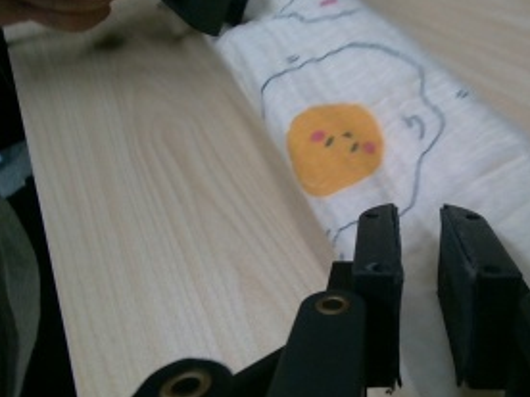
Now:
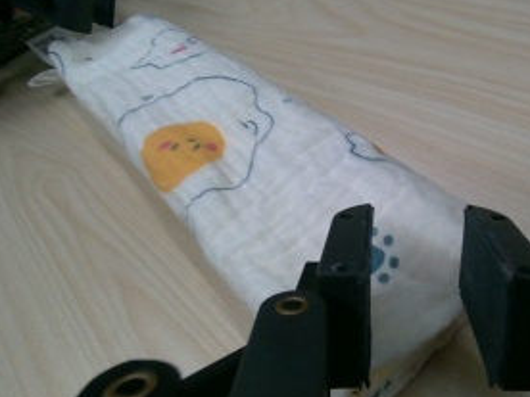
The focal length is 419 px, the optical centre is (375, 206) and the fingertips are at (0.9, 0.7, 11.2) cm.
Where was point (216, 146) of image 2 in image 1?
[373, 148]
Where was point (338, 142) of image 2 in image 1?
[527, 171]
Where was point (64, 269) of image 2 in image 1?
[178, 233]
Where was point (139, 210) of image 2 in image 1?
[262, 183]
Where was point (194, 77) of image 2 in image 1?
[348, 42]
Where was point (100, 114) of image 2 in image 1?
[236, 67]
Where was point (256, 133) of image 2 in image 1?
[422, 137]
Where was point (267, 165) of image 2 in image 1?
[435, 191]
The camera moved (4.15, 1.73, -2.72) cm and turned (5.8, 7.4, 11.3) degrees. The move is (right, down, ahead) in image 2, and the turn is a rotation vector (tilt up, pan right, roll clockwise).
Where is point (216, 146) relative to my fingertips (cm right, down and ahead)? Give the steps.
Match in image 1: (373, 148)
Lens distortion: small
Without the rotation = (373, 148) rotated by (-5.8, -7.4, -11.3) degrees = (312, 197)
Shift in x = 312 - 216 = 96 px
Pixels from centre = 312 - 375 = -63 px
Depth = (focal length × move right - pixels from centre × move ahead) / shift = (419 × 4.15 - (-63) × (-2.72)) / 96 = (1738.85 - 171.36) / 96 = 1567.49 / 96 = 16.3 cm
Right of the camera = (x - centre x) × depth / focal length = (216 - 375) × 16.3 / 419 = -6.2 cm
Down from the camera = (y - centre y) × depth / focal length = (146 - 206) × 16.3 / 419 = -2.3 cm
From the fingertips = (right, down, depth) - fingertips = (-6.2, -2.3, 16.3) - (0.9, 0.7, 11.2) = (-7.1, -3.0, 5.1) cm
Is that point where the fingertips would close? no
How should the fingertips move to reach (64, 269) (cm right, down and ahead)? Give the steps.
Match in image 1: (178, 233)
Lens distortion: small
Without the rotation = (178, 233) rotated by (-5.8, -7.4, -11.3) degrees = (118, 327)
Shift in y = 327 - 269 = 58 px
Pixels from centre = 327 - 206 = 121 px
Depth = (focal length × move down - pixels from centre × move ahead) / shift = (419 × 1.73 - 121 × (-2.72)) / 58 = (724.87 - (-329.12)) / 58 = 1053.99 / 58 = 18.2 cm
Right of the camera ≈ -13.7 cm
Down from the camera ≈ 2.7 cm
From the fingertips = (right, down, depth) - fingertips = (-13.7, 2.7, 18.2) - (0.9, 0.7, 11.2) = (-14.6, 2.0, 7.0) cm
Is that point where the fingertips would close? no
